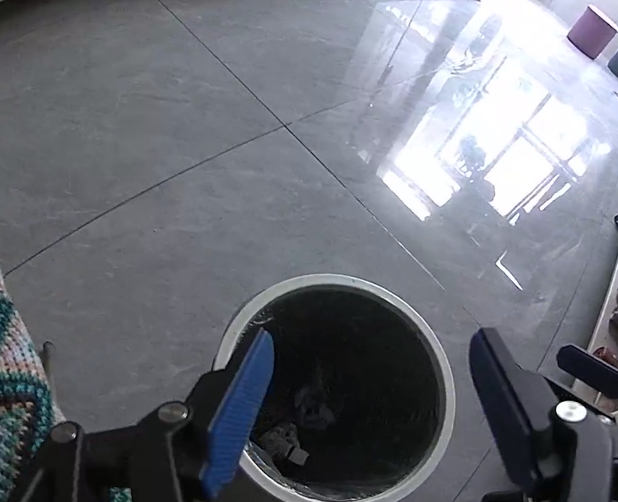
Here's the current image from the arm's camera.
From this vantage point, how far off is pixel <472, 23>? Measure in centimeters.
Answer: 164.2 centimeters
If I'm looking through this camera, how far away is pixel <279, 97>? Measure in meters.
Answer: 0.948 meters
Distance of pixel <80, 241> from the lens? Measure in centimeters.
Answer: 63.7 centimeters
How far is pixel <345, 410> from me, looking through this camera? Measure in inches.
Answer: 20.6 inches
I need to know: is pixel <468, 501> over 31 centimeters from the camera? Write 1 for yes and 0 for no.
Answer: 1
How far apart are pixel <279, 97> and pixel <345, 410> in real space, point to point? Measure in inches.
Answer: 29.6 inches
